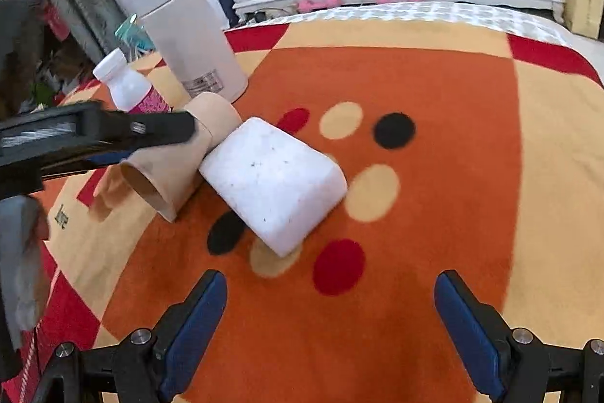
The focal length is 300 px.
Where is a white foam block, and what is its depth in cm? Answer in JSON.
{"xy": [279, 184], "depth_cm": 16.2}
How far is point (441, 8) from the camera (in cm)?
30.1
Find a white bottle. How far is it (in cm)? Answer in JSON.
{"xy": [133, 94], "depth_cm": 26.4}
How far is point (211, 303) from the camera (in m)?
0.097
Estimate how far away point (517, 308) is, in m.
0.121
